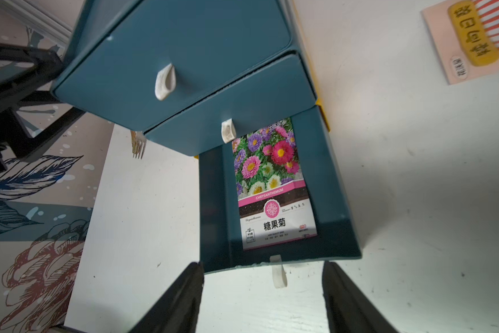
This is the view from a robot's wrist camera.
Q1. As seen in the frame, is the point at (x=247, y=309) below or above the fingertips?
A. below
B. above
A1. A

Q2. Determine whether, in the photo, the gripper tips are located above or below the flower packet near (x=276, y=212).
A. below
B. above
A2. A

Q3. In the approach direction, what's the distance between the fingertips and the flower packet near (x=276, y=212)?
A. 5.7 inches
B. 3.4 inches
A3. A

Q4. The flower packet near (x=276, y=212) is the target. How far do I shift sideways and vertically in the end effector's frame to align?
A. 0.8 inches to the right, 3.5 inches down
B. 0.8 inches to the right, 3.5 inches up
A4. A

